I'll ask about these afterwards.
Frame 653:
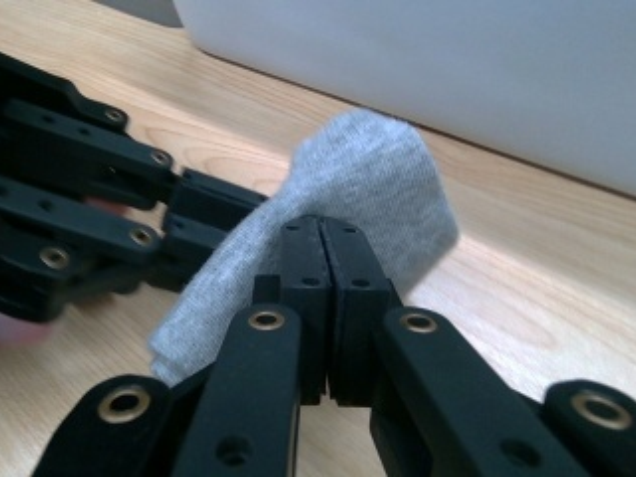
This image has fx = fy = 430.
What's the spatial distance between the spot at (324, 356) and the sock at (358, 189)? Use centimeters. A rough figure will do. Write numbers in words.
three centimetres
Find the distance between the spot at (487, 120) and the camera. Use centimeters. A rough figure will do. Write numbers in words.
seventeen centimetres
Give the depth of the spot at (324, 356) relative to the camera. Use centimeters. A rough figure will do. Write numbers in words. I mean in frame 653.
eight centimetres
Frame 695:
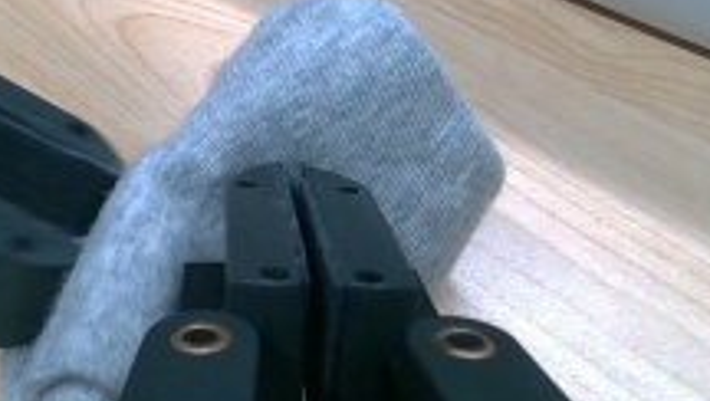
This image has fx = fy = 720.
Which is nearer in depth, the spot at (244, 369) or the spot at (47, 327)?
the spot at (244, 369)
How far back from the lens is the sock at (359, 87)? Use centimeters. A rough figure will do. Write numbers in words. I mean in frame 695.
nine centimetres
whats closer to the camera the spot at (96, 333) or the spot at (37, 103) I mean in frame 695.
the spot at (96, 333)
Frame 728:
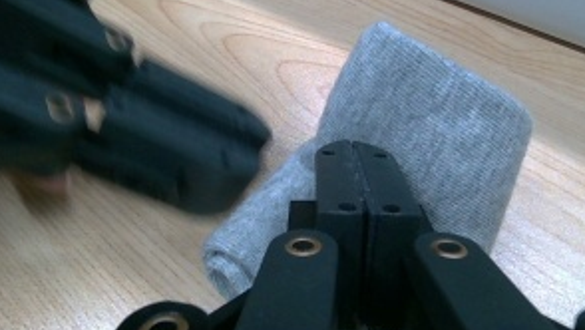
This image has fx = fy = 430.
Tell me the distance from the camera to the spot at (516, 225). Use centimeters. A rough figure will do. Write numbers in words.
twelve centimetres
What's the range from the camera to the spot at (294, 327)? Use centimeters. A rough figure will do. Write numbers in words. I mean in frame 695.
seven centimetres
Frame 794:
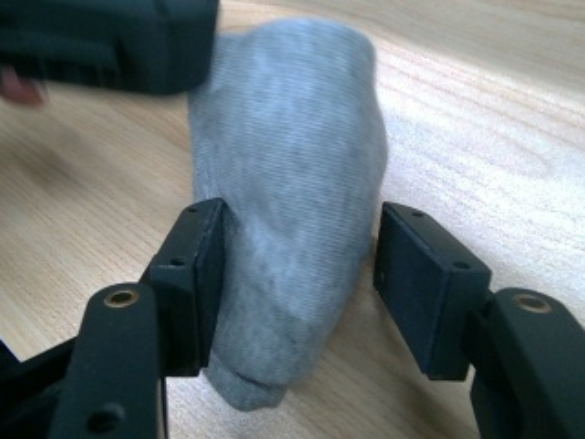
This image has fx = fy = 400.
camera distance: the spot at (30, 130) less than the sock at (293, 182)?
no
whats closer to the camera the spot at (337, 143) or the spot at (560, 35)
the spot at (337, 143)
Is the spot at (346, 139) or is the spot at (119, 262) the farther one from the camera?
the spot at (119, 262)
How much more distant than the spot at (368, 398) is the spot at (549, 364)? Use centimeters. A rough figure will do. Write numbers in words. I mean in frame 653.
six centimetres
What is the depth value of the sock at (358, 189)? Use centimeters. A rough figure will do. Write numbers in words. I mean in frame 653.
nine centimetres
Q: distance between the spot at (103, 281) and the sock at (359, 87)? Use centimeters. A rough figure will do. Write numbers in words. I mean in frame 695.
four centimetres
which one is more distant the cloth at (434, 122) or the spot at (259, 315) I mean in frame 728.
the cloth at (434, 122)
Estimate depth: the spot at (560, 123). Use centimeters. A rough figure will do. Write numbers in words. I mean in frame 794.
eleven centimetres
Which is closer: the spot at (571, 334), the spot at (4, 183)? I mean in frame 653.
the spot at (4, 183)
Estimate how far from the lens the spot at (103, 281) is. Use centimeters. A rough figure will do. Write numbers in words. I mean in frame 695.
eight centimetres
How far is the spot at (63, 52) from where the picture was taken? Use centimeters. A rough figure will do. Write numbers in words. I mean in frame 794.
seven centimetres
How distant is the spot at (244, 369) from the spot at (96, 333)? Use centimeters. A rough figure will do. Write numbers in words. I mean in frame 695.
three centimetres
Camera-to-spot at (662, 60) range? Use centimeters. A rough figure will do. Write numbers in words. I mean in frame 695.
seventeen centimetres
